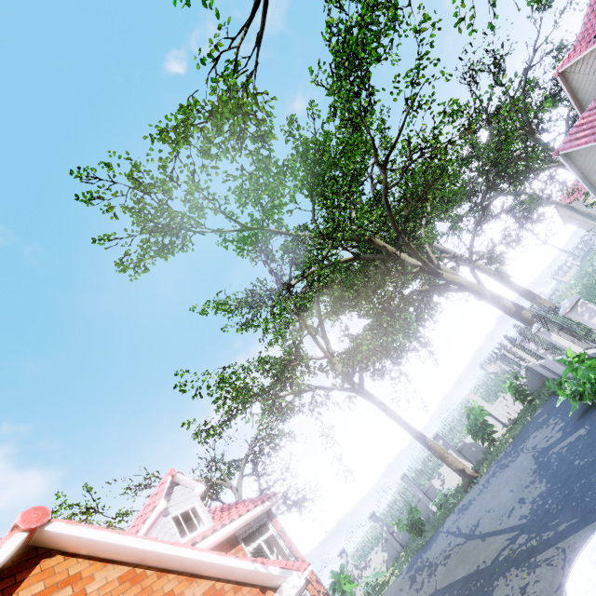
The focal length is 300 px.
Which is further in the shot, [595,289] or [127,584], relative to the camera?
[595,289]

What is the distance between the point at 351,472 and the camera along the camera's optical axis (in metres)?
11.8

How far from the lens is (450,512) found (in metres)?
15.4

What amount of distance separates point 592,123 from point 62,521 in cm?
2645

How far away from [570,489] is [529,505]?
176 centimetres

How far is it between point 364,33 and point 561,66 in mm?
17435

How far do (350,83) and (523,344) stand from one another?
11761 millimetres

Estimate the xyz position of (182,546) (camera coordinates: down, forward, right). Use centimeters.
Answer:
(381, 458, -178)

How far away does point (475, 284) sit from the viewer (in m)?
14.1

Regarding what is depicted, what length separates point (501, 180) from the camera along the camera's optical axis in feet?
119

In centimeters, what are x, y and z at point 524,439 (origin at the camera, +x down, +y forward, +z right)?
(618, 1305, 993)

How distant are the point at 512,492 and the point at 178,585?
11059 mm

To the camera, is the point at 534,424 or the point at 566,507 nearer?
the point at 566,507

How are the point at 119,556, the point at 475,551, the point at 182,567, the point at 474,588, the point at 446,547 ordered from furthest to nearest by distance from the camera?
the point at 446,547, the point at 475,551, the point at 474,588, the point at 182,567, the point at 119,556

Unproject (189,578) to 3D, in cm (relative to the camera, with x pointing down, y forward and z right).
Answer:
(428, 454, -165)

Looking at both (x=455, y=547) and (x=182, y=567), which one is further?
(x=455, y=547)

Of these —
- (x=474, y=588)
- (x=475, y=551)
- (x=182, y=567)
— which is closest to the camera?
(x=182, y=567)

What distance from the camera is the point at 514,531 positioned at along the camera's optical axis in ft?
27.0

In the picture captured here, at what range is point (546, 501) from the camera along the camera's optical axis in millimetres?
7863

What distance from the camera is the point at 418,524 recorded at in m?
15.6

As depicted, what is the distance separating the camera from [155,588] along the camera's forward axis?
419cm

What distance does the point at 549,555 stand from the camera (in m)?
6.23

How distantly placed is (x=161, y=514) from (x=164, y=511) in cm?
14
